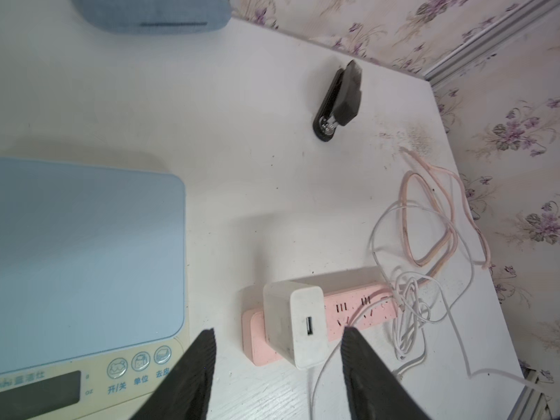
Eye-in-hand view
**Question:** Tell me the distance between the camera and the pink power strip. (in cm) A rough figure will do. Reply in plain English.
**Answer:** Depth: 28 cm.

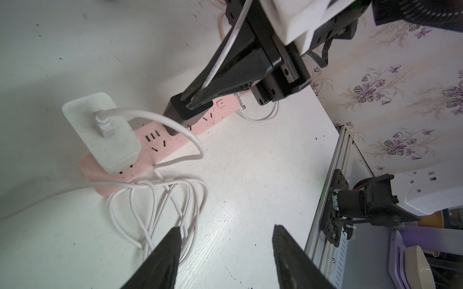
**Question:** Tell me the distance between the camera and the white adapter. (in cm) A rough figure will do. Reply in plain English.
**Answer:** Depth: 13 cm.

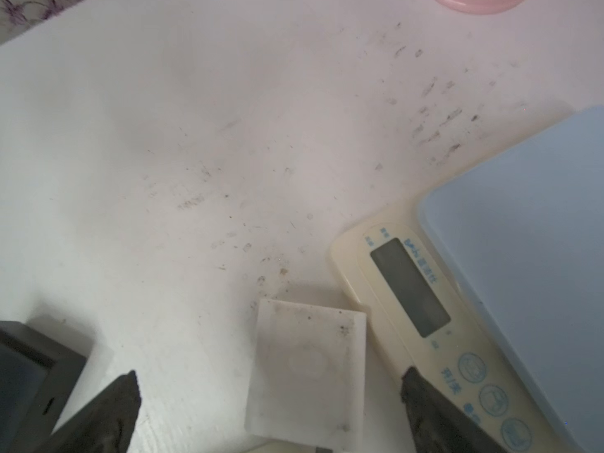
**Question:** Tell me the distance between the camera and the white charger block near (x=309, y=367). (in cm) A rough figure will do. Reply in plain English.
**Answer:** Depth: 13 cm.

